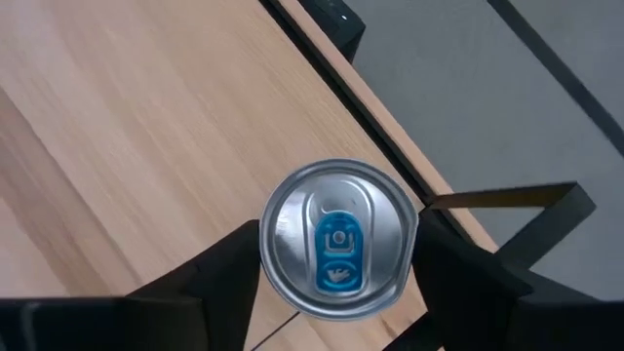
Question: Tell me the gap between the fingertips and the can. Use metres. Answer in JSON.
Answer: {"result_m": 0.010}

